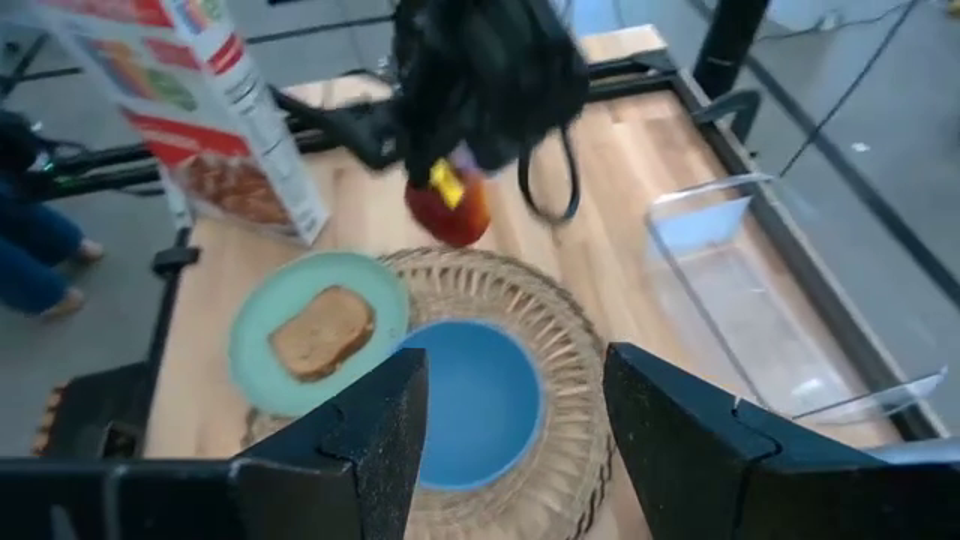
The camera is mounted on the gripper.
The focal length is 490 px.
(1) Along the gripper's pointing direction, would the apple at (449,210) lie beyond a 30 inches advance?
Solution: No
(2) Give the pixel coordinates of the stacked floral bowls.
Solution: This photo doesn't show any stacked floral bowls.
